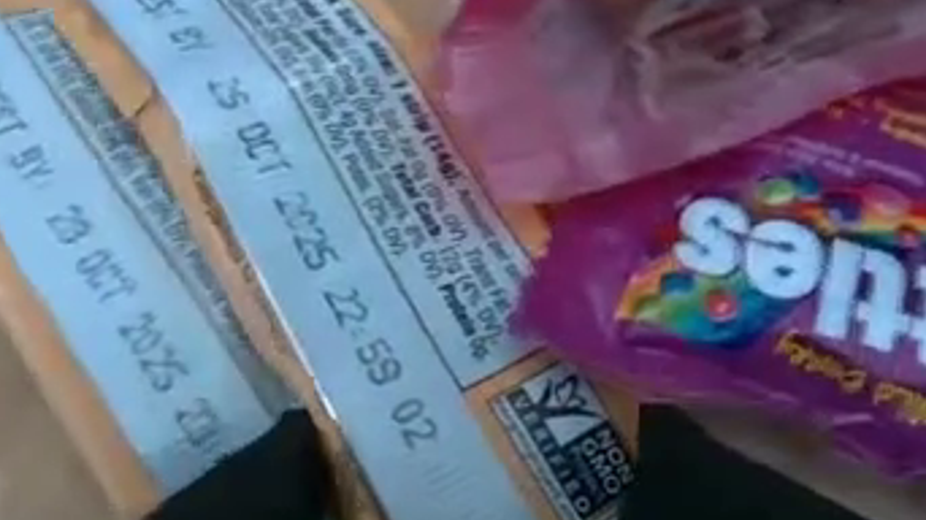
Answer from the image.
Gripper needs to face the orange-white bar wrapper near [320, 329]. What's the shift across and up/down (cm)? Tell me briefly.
Approximately 1.9 cm left and 1.6 cm up.

